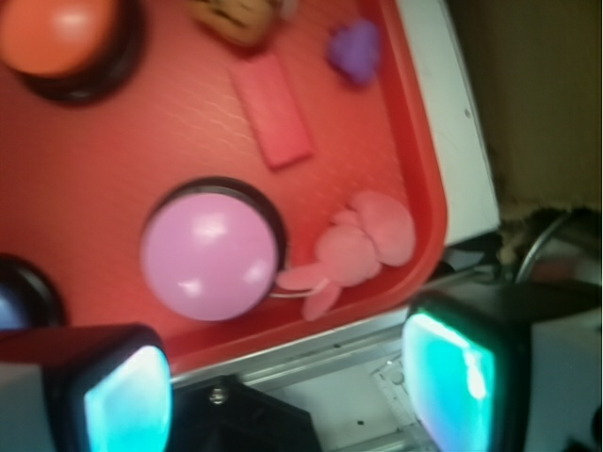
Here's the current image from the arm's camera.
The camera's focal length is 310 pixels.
Depth to point [58, 61], please. Give it in cm. Answer in JSON.
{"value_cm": 14.4}
I need to know: is point [331, 328] over 30 cm from the camera? Answer in JSON.
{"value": false}
Not the pixel distance, the real one: how far is point [410, 88] from point [341, 231] (cm)? Answer in JSON.
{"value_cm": 8.8}
How far would I have to move to get from point [331, 328] to point [359, 183] in a straight line (cm)? Answer in JSON.
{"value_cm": 9.1}
what depth is point [410, 88] at
Give it in cm. Answer in JSON.
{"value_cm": 16.7}
What distance separates point [341, 231] from the camera (cm)? Answer in JSON.
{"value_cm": 16.5}
